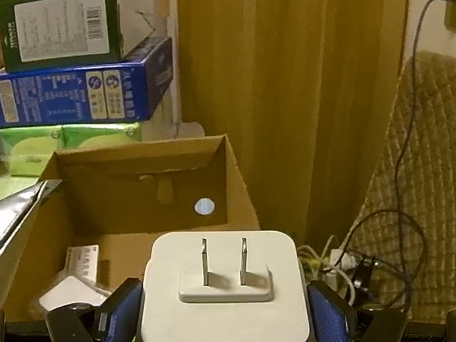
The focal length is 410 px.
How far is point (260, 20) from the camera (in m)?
0.753
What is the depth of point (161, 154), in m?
0.471
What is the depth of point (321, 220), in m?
1.032
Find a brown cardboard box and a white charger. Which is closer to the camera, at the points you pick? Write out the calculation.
Brown cardboard box: at (120, 197), depth ≈ 49.5 cm
White charger: at (224, 328), depth ≈ 10.6 cm
Comparison: 10.6 < 49.5
Closer to the camera: white charger
